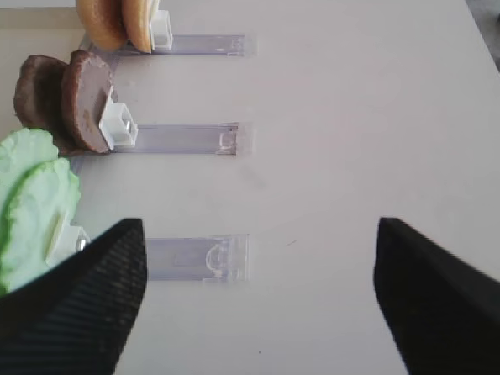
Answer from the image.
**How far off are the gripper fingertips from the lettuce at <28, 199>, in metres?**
0.160

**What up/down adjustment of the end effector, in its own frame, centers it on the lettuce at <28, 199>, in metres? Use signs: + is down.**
0.033

